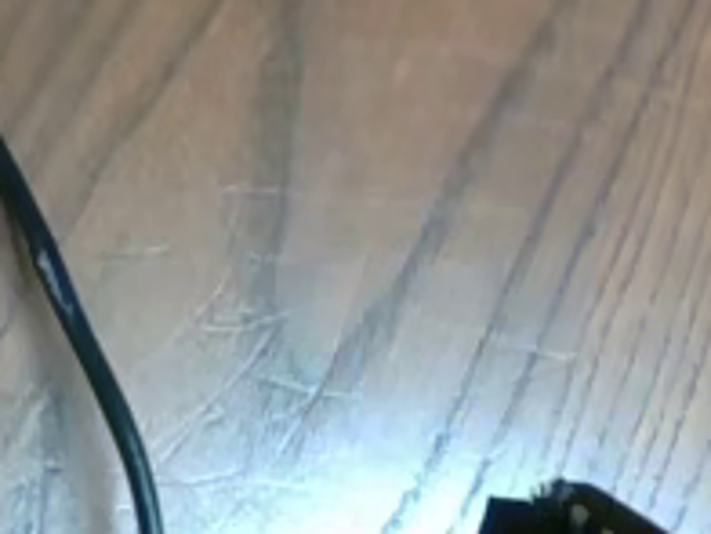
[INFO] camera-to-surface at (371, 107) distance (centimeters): 25
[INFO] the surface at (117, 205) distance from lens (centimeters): 23
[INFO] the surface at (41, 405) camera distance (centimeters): 22
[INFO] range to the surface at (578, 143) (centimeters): 28
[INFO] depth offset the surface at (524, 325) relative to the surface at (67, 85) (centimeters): 4
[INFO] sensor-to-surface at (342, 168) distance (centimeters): 25
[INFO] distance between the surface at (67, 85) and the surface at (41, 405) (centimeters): 6
